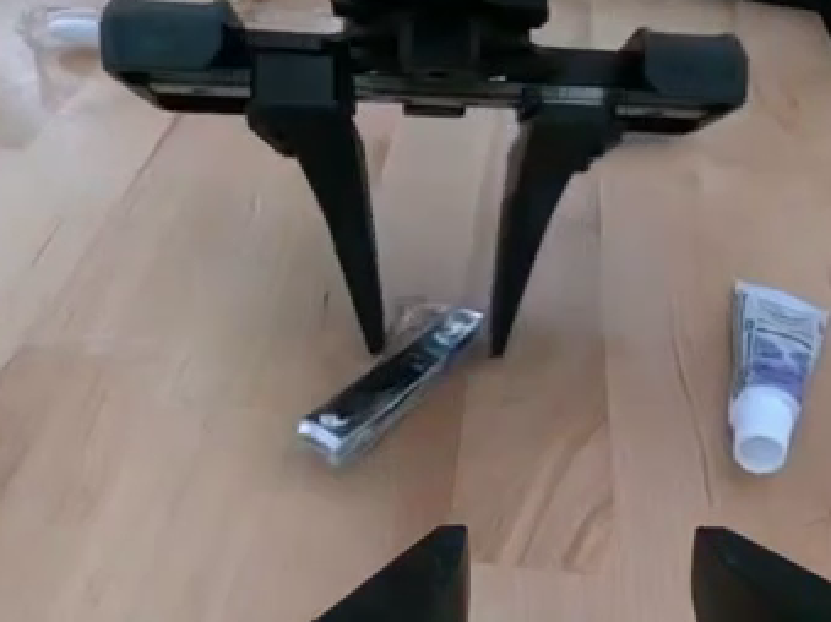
Operator: How far do the fingertips need to slide left or right to match up with the white toothpaste tube located at x=778, y=370?
Robot: 7.1 centimetres right
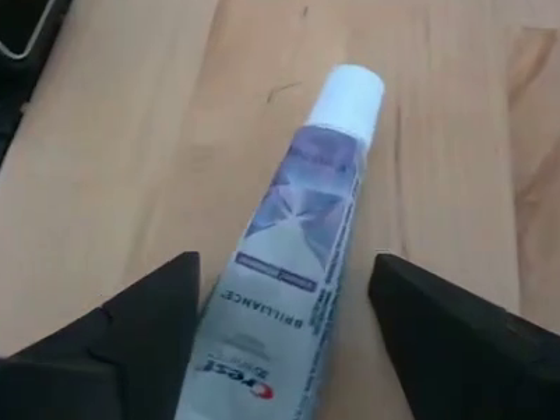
Operator: How far do the fingertips need to slide left or right to match up with the small white toothpaste tube located at x=292, y=223?
Robot: 0.2 centimetres left
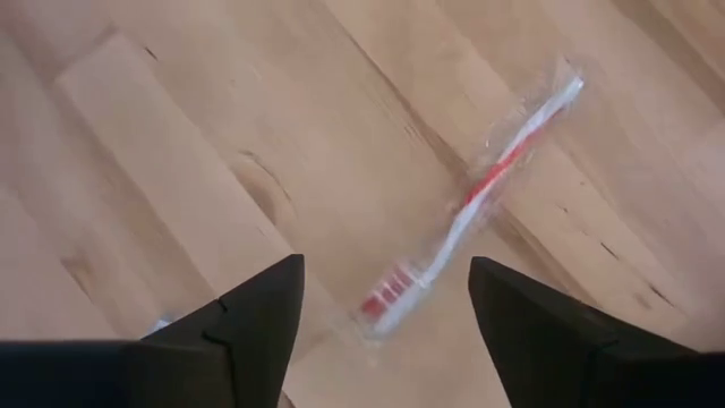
Operator: How far do the fingertips need to slide left or right to match up with the red-and-white toothbrush located at x=476, y=210?
Robot: 4.8 centimetres right
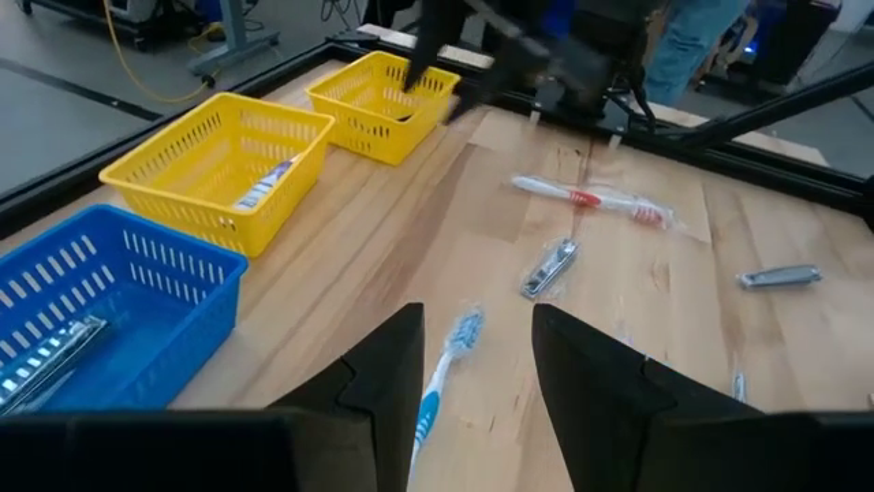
Operator: How far do the fingertips need to slide left or right to match up with the blue toothbrush located at x=444, y=368?
Robot: 0.8 centimetres left
